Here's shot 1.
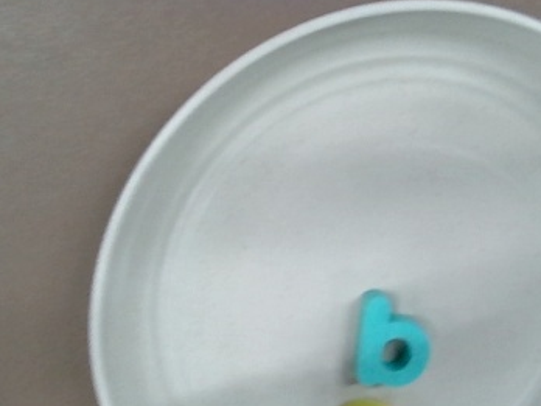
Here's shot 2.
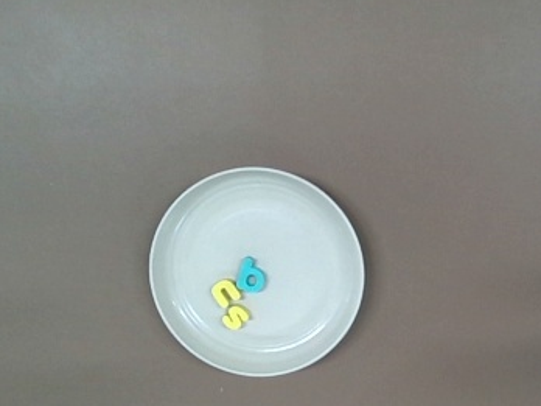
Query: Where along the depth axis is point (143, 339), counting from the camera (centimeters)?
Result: It's about 61.0 centimetres away.
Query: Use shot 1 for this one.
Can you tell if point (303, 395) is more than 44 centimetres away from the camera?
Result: No.
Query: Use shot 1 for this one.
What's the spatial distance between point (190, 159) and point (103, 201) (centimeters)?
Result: They're about 3.5 centimetres apart.
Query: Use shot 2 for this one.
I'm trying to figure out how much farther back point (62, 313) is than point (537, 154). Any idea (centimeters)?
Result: The gap is 8.8 centimetres.
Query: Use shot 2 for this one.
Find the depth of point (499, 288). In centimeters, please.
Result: About 54.9 centimetres from the camera.
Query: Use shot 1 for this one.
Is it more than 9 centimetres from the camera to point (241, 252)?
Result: Yes.
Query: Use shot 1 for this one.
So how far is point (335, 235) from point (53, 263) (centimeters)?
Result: roughly 8.8 centimetres
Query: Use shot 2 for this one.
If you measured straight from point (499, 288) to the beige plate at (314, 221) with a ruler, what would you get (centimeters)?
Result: 18.9 centimetres
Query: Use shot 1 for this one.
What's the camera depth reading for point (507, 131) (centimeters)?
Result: Looks like 19.1 centimetres.
